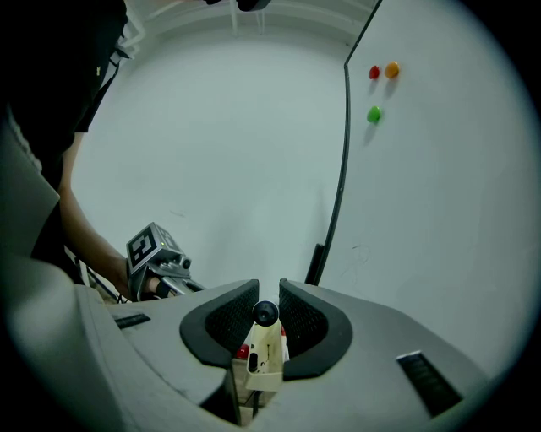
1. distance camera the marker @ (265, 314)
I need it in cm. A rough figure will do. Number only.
9
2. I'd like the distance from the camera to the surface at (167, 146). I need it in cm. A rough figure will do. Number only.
62
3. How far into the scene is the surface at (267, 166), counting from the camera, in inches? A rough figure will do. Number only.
25
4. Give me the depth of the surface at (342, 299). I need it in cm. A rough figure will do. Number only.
6
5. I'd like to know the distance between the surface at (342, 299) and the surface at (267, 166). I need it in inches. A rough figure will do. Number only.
26
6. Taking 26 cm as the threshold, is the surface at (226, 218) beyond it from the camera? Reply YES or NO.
YES.
